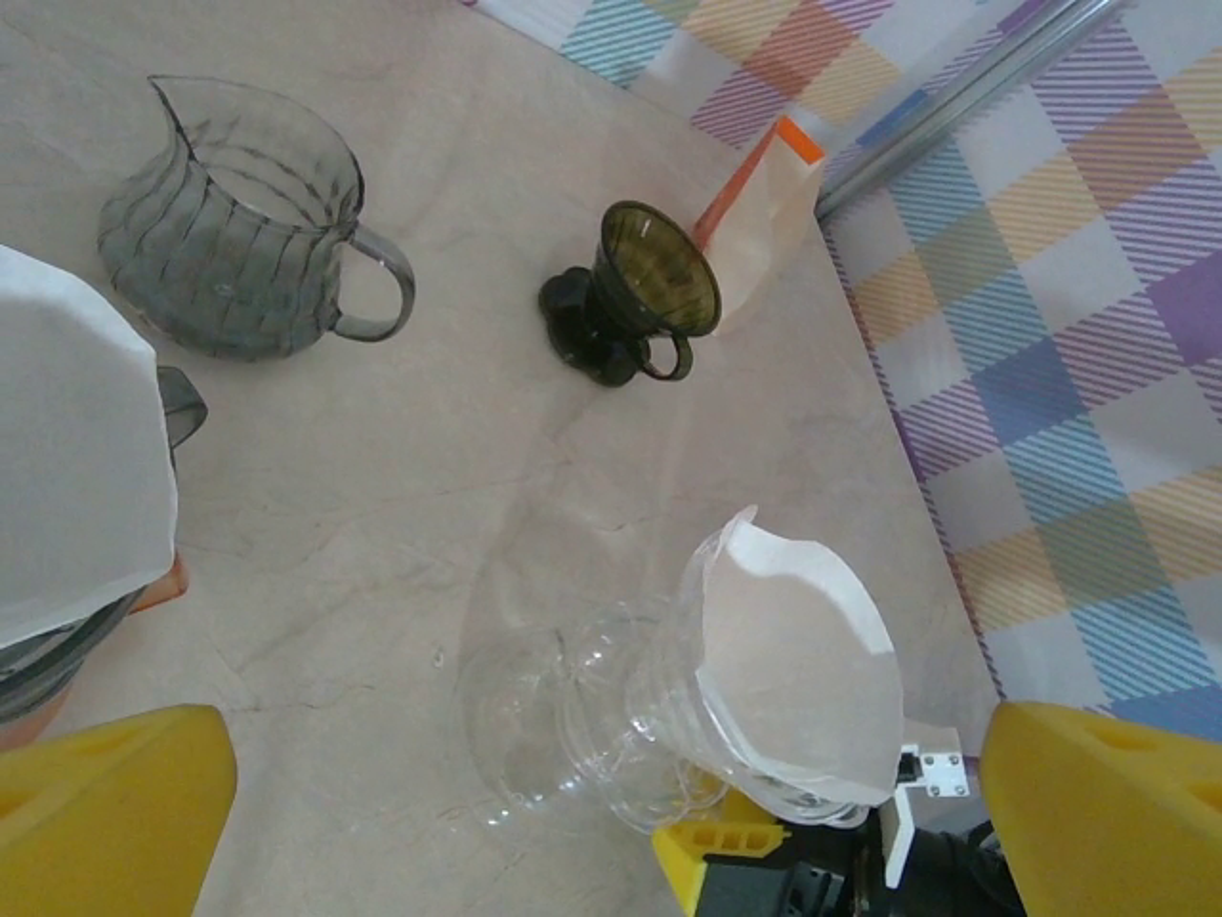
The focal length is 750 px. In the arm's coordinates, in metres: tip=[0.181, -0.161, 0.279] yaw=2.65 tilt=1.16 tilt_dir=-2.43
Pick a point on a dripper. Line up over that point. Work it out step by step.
Dripper: pixel (799, 660)
Going straight down, the gripper lands at: (134, 875)
Gap right in the image ≈ 0.166 m
Gap up in the image ≈ 0.066 m
Image right, in the arm's axes = (cos(yaw), sin(yaw)) = (cos(2.65), sin(2.65)) = (-0.882, 0.472)
Image up, in the arm's axes = (-sin(yaw), cos(yaw)) = (-0.472, -0.882)
Move = gap right × image right + gap up × image up = 0.166 × (-0.882, 0.472) + 0.066 × (-0.472, -0.882) = (-0.178, 0.020) m
Target = tip + move = (0.181, -0.161) + (-0.178, 0.020) = (0.003, -0.141) m
Distance to move = √((-0.178)² + 0.020²) = 0.179 m
Lined up to begin with (within 0.02 m)? 0.179 ≥ 0.02, so no
